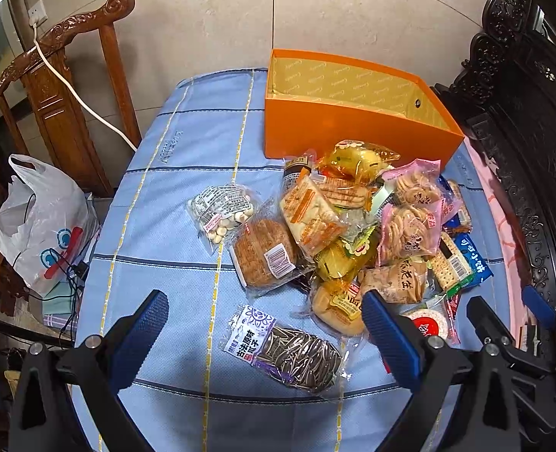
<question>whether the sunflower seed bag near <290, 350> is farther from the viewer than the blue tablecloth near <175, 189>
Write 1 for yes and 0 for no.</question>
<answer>0</answer>
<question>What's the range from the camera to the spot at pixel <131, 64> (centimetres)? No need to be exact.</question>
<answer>42 centimetres</answer>
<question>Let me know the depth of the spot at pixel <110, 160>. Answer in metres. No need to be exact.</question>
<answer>0.70 metres</answer>
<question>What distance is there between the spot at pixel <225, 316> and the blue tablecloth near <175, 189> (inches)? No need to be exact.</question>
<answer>8 inches</answer>
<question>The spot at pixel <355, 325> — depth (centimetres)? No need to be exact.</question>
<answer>23 centimetres</answer>
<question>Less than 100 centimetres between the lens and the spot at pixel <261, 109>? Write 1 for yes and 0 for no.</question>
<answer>1</answer>
